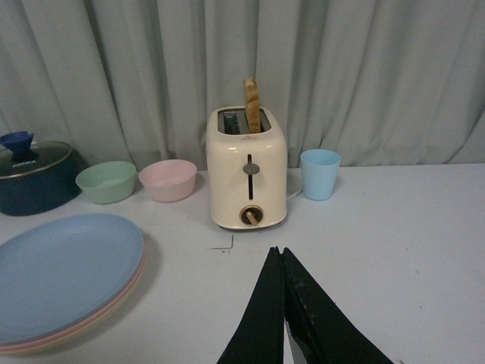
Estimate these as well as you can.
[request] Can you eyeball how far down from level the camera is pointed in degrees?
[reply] 30
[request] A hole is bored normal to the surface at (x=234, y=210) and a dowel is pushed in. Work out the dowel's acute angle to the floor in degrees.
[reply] 3
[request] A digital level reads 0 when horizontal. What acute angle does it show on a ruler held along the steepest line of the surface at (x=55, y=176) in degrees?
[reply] 89
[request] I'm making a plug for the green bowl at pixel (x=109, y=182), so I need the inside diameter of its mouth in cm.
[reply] 11.2
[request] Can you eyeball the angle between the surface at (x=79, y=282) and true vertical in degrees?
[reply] 88
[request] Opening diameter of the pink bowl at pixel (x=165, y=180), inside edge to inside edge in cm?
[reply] 11.3
